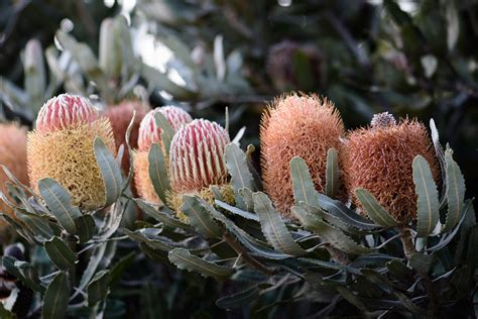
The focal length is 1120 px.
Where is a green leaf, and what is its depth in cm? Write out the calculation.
Pixel: (425, 197)
Opposite edges: (421, 155), (428, 234)
Apparent size = √((428 - 421)² + (234 - 155)²) = 79 px
Actual size ≈ 7.1 cm
Depth = focal length · actual size / apparent size = 1120 · 7.1 / 79 = 100.7 cm
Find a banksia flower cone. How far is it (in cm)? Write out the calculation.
Pixel: (296, 140)
Opposite edges: (274, 205), (315, 96)
Apparent size = √((315 - 274)² + (205 - 96)²) = 116 px
Actual size ≈ 11.3 cm
Depth = focal length · actual size / apparent size = 1120 · 11.3 / 116 = 109.1 cm
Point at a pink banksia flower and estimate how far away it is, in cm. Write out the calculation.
Pixel: (70, 148)
Opposite edges: (60, 95), (82, 208)
Apparent size = √((82 - 60)² + (208 - 95)²) = 115 px
Actual size ≈ 11.7 cm
Depth = focal length · actual size / apparent size = 1120 · 11.7 / 115 = 113.9 cm
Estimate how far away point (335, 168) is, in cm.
106.8
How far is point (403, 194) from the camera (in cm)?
104.4
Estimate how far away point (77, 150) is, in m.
1.136
